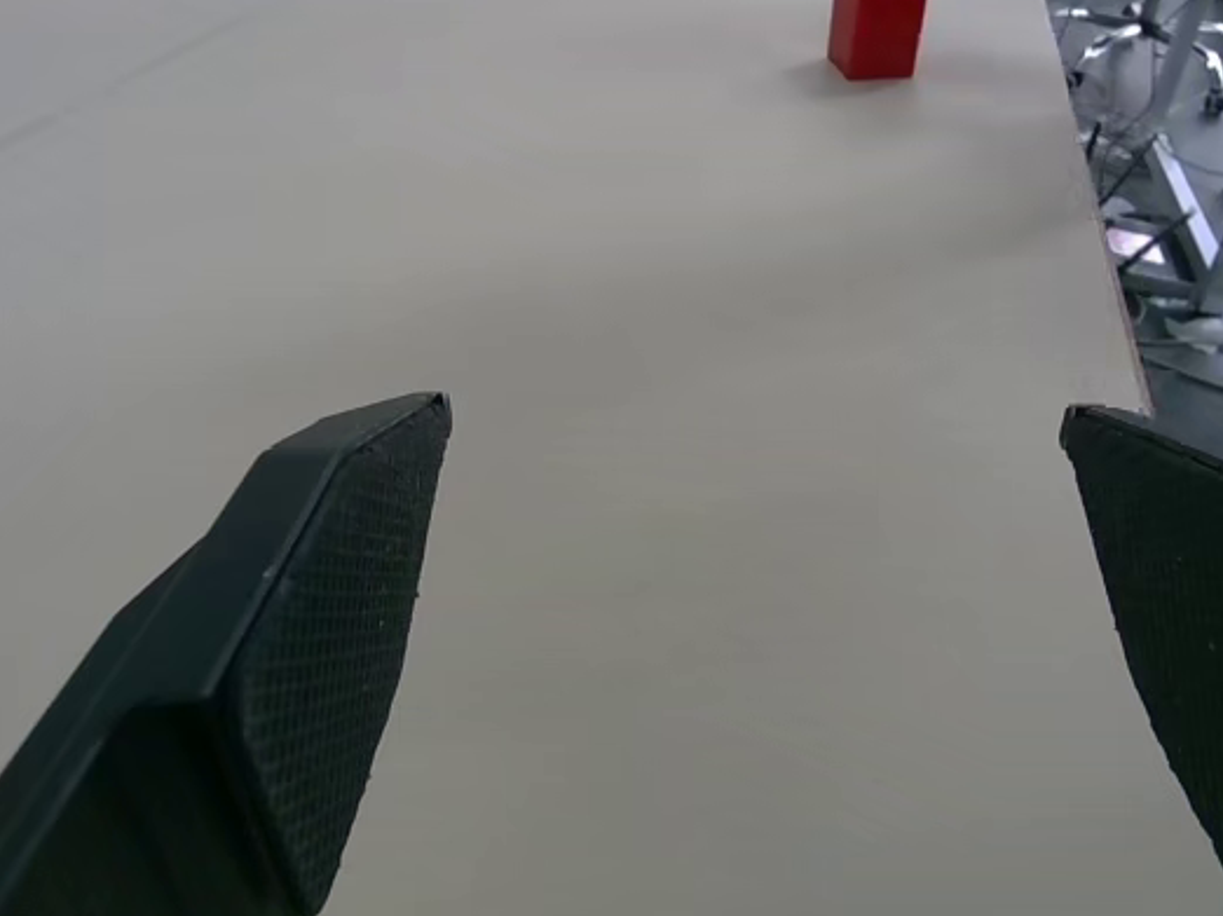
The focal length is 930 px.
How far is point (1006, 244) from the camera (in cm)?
31.0
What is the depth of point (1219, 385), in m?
1.366
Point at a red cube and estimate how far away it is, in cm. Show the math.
Pixel: (877, 8)
Endpoints: (834, 16), (922, 26)
Size in pixels = √((922 - 834)² + (26 - 16)²) = 89 px
True size ≈ 4.1 cm
Distance from the camera = focal length × true size / size in pixels = 930 × 4.1 / 89 = 42.8 cm
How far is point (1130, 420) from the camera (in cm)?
9.1
